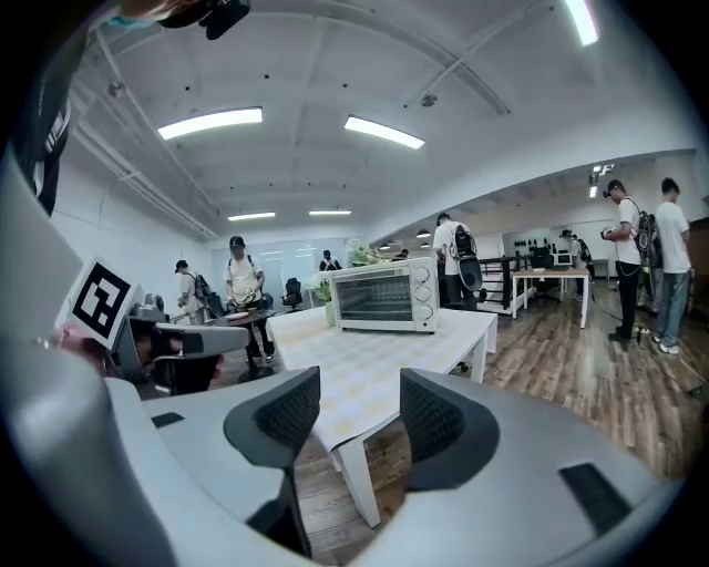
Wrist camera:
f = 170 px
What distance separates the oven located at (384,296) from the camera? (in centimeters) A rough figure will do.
Roughly 66 centimeters.
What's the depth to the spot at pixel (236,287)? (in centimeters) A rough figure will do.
Roughly 204 centimeters.
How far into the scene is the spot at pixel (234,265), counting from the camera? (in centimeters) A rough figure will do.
Roughly 200 centimeters.
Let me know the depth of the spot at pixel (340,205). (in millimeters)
Roughly 5942 millimeters.
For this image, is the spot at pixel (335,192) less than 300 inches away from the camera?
Yes.
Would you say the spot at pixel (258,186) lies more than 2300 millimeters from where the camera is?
Yes.
